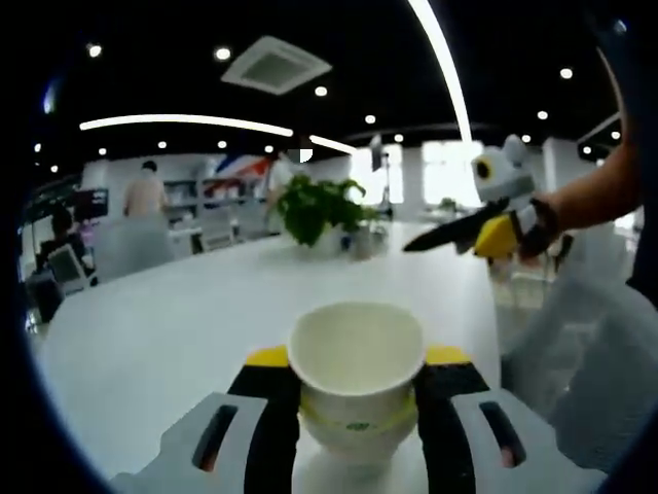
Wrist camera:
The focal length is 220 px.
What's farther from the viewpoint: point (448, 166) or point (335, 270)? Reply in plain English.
Point (448, 166).
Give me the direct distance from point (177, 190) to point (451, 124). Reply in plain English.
It's about 623 cm.
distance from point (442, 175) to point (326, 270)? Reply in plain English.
Looks like 515 cm.
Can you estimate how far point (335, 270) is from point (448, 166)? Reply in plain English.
The distance is about 521 cm.
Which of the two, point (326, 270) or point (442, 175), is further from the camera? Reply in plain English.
Point (442, 175) is the farther one.
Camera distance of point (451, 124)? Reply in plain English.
The depth is 384 cm.
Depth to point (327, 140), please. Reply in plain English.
Its depth is about 511 cm.
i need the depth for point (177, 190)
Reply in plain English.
Point (177, 190) sits about 356 cm away.
